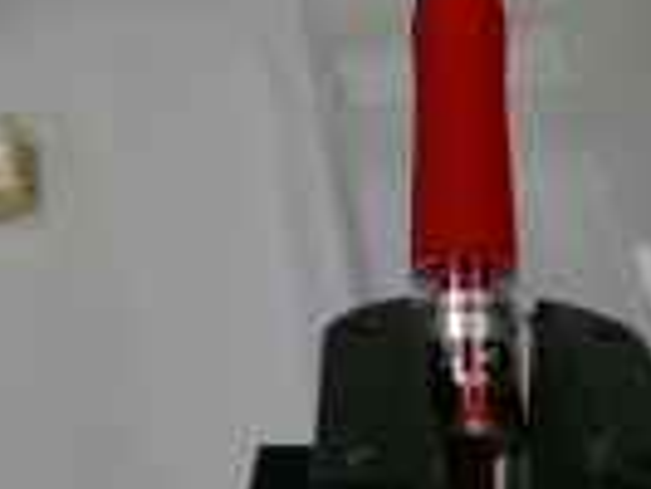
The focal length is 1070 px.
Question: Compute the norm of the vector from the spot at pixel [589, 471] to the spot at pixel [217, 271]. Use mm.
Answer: 187 mm

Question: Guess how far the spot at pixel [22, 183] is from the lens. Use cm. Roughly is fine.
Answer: 26 cm

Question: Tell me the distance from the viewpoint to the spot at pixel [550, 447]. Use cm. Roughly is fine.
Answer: 8 cm

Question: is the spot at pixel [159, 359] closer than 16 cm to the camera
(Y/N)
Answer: N

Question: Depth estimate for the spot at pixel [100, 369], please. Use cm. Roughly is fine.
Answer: 24 cm

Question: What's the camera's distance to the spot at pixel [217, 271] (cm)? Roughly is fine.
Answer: 25 cm

